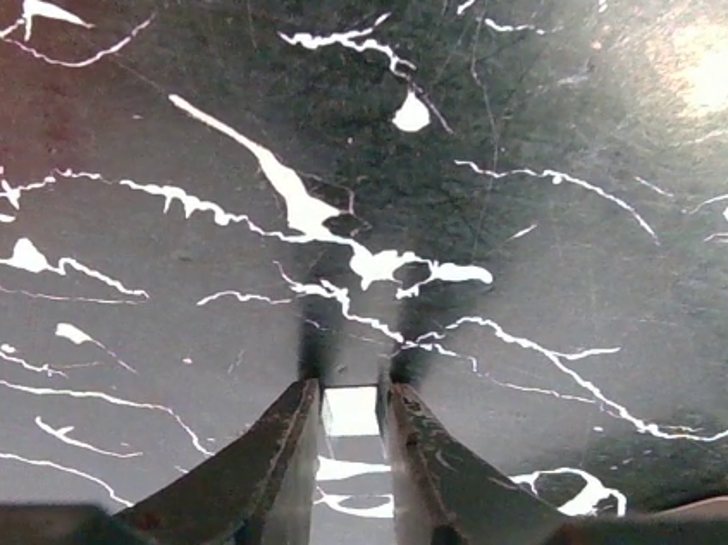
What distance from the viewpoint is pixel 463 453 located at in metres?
0.097

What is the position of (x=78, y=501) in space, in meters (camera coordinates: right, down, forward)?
(-0.083, 0.067, 0.190)

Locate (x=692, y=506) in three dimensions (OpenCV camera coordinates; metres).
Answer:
(0.081, 0.058, 0.163)

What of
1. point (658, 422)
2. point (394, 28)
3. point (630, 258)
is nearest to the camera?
point (394, 28)

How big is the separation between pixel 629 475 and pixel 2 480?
170 millimetres

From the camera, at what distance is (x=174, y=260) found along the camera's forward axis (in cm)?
13.2

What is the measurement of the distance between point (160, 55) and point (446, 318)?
0.071 metres

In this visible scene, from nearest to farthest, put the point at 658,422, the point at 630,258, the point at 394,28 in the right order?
the point at 394,28 → the point at 630,258 → the point at 658,422

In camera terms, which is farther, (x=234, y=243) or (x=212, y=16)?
(x=234, y=243)

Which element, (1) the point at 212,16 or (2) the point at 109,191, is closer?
(1) the point at 212,16

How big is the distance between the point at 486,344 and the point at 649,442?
49mm

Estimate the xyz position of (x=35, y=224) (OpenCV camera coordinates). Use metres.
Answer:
(-0.064, -0.009, 0.130)

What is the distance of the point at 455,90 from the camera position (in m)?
0.106

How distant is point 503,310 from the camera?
0.132m

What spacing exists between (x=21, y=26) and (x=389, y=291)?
0.077 m

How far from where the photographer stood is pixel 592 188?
0.114 metres

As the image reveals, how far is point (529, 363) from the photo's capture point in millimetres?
140

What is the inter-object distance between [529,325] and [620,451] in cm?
4.6

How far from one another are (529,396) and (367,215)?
2.24 inches

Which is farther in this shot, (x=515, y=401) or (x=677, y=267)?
(x=515, y=401)

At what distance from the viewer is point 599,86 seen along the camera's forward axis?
0.338 ft

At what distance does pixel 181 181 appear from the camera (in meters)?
0.120

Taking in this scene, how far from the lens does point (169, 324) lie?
0.143 metres
